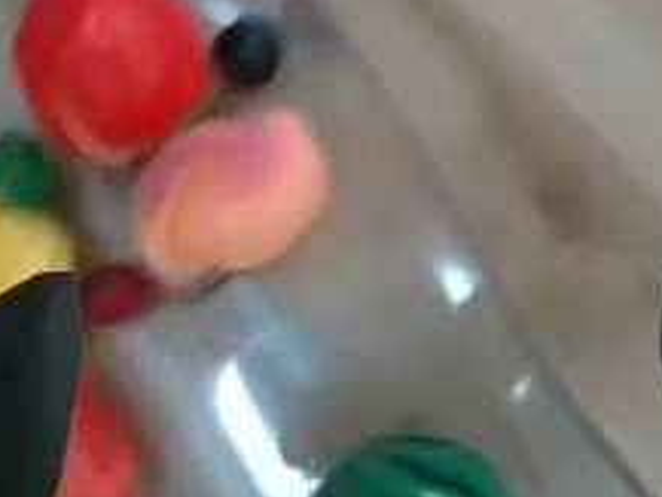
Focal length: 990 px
In camera coordinates, pixel (395, 278) has a depth of 33.0 centimeters.
Between pixel (398, 291) and pixel (352, 480), the greater distance from the camera belongs to pixel (398, 291).
From where the picture was taken, pixel (547, 352) is about 32.3 centimeters away.
The distance from pixel (575, 50) to pixel (382, 221) is 8.7 centimeters.
In this image, the depth of pixel (575, 50) is roughly 33.4 centimeters.
The real-world distance between pixel (398, 291) and pixel (352, 480) is approximately 7.5 centimeters.
The z-distance from the camera to pixel (114, 266) is 33.6 centimeters.
The camera sees pixel (382, 221) at a depth of 33.3 centimeters.
